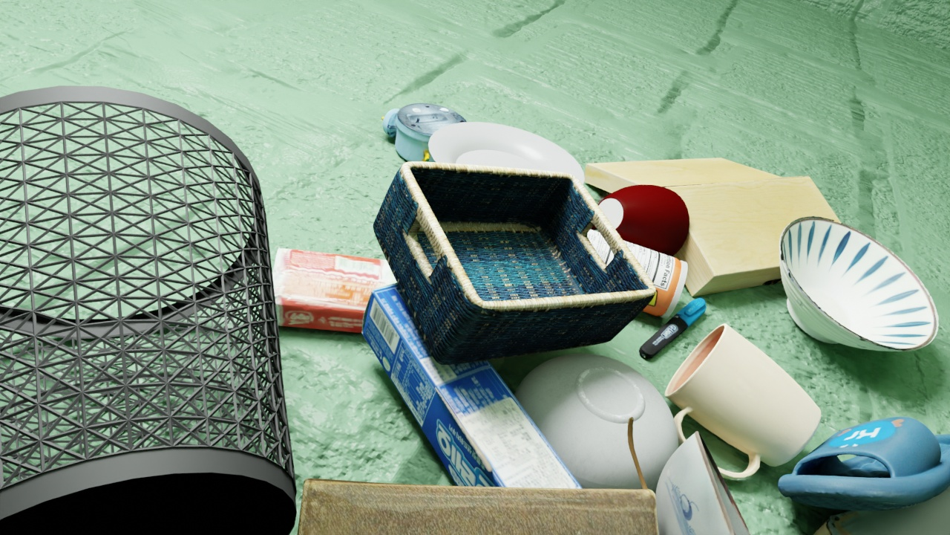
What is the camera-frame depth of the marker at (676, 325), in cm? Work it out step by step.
Edges: (640, 356), (705, 301)
Physical span across the line of sight ≈ 8.6 cm
Span in the image = √((705 − 640)² + (356 − 301)²) = 85 px
Focal length ≈ 680 px
Depth = focal length × physical span / span in the image = 680 × 8.6 / 85 = 68.8 cm
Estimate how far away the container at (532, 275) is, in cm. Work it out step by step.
Edges: (388, 262), (639, 264)
Physical span across the line of sight ≈ 20.0 cm
Span in the image = √((639 − 388)² + (264 − 262)²) = 251 px
Depth = focal length × physical span / span in the image = 680 × 20.0 / 251 = 54.2 cm
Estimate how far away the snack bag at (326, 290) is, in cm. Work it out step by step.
Edges: (272, 268), (395, 282)
Physical span across the line of sight ≈ 10.9 cm
Span in the image = √((395 − 272)² + (282 − 268)²) = 124 px
Depth = focal length × physical span / span in the image = 680 × 10.9 / 124 = 59.8 cm
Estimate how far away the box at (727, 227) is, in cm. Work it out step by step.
Edges: (593, 186), (808, 177)
Physical span across the line of sight ≈ 27.0 cm
Span in the image = √((808 − 593)² + (186 − 177)²) = 215 px
Depth = focal length × physical span / span in the image = 680 × 27.0 / 215 = 85.4 cm
